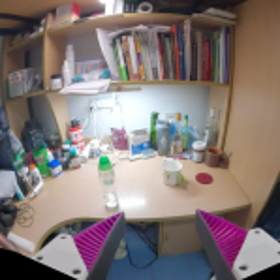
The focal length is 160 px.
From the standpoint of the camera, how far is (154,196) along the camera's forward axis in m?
0.699

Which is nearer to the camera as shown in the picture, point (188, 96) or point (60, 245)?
point (60, 245)

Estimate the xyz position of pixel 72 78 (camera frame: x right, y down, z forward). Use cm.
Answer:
(-38.9, -35.0, 82.6)

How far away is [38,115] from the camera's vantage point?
1.186m

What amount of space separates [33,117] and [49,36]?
2.426 feet

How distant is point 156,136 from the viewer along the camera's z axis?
3.214 ft

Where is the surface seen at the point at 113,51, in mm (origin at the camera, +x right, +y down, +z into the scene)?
(-147, -456, 757)

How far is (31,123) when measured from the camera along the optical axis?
925mm

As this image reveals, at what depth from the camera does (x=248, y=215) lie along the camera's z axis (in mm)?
590

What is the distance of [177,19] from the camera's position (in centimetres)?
64.4

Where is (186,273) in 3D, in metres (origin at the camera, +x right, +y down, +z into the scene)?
(0.321, 1.007, 0.893)

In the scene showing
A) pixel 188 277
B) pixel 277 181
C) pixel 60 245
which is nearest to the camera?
pixel 60 245

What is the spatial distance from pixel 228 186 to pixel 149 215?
42.4 centimetres

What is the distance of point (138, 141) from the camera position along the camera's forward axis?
1.025 metres

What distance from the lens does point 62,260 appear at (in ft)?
0.222

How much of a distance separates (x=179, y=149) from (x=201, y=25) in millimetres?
755

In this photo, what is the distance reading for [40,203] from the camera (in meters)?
0.640

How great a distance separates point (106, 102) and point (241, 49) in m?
0.935

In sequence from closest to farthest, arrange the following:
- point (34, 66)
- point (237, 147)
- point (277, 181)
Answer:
point (277, 181) → point (237, 147) → point (34, 66)

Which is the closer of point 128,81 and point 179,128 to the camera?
point 128,81

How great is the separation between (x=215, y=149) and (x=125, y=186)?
0.563 meters

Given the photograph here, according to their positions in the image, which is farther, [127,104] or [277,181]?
[127,104]

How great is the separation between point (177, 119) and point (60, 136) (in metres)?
0.731
